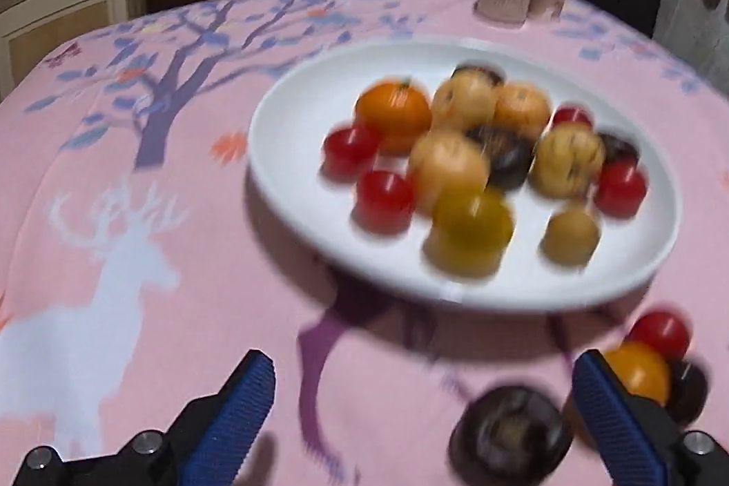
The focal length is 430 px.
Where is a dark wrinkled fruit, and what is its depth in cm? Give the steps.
Location: (507, 152)
Opposite edges: (493, 126), (521, 185)
Size in pixels = sqrt((521 - 493)**2 + (185 - 126)**2) = 65 px
Actual size ~ 3.8 cm
Depth = focal length * actual size / size in pixels = 430 * 3.8 / 65 = 25.1 cm
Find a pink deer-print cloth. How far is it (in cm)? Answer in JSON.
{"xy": [101, 258], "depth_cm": 18.1}
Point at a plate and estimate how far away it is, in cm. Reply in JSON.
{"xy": [315, 96], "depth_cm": 26.5}
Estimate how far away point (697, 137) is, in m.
0.340
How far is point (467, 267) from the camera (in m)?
0.185
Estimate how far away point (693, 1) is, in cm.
124.4
